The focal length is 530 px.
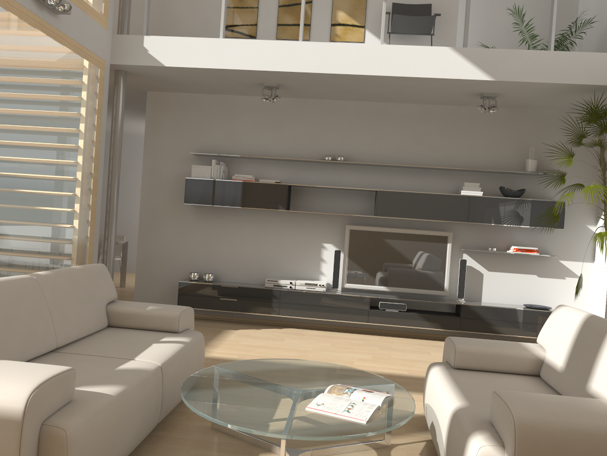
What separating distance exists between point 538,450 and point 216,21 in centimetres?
582

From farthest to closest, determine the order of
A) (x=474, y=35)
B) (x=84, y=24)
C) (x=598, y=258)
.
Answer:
(x=474, y=35), (x=598, y=258), (x=84, y=24)

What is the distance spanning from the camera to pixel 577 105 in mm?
5201

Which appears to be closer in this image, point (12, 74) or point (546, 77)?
point (12, 74)

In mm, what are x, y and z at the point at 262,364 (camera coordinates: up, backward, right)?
(-821, -3159, -248)

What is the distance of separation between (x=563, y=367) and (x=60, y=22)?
4514mm

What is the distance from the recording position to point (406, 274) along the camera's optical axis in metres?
6.06

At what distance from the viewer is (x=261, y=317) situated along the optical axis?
6.31 m

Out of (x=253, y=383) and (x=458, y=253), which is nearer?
(x=253, y=383)

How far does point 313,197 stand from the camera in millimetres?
6246

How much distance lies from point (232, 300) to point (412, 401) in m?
3.62

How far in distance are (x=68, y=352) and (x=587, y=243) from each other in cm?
547

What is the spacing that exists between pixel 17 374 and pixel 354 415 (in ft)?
4.64

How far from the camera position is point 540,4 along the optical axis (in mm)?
7052

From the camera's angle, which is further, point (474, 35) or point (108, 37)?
point (474, 35)

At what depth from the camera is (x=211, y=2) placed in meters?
6.34

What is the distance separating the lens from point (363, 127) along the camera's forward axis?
619 cm

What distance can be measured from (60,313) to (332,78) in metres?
3.44

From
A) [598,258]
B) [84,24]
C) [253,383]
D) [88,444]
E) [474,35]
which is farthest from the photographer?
[474,35]

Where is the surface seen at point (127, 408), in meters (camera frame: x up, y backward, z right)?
(-0.83, -2.42, -0.81)

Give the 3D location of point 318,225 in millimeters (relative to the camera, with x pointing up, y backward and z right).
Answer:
(32, -6239, 179)

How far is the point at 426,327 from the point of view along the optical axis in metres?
5.84

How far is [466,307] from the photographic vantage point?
19.0 feet
